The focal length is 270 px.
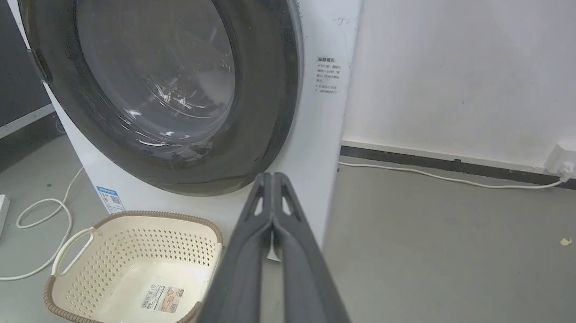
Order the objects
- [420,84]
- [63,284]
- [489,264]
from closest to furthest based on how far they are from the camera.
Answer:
1. [63,284]
2. [489,264]
3. [420,84]

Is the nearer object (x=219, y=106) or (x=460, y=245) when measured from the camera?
(x=219, y=106)

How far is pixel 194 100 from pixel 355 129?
638 millimetres

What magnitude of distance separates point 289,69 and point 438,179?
0.817 meters

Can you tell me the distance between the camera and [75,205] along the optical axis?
0.782 m

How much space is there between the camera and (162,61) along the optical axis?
46.0cm

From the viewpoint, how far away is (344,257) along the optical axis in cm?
67.1

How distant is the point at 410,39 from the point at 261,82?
628 mm

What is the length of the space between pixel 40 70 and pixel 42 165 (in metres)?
0.800

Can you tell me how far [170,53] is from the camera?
1.464 ft

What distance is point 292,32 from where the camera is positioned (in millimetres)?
290

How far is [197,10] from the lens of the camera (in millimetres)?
387

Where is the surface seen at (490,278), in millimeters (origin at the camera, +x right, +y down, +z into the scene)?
(476, 275, 630)

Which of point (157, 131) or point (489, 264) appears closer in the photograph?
point (157, 131)

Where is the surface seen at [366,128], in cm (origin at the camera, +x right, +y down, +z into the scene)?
(27.5, -11.7, 95.1)

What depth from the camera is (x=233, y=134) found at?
400 millimetres

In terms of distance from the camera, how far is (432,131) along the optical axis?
0.900 meters

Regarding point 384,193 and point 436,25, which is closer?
point 436,25

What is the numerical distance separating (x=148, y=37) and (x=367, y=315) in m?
0.691

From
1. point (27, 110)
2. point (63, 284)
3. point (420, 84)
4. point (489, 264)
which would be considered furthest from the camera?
point (27, 110)

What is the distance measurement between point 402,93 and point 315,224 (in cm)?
57.2

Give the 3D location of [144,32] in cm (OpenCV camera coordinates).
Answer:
(-24.8, -22.5, 43.3)

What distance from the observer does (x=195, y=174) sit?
464 millimetres
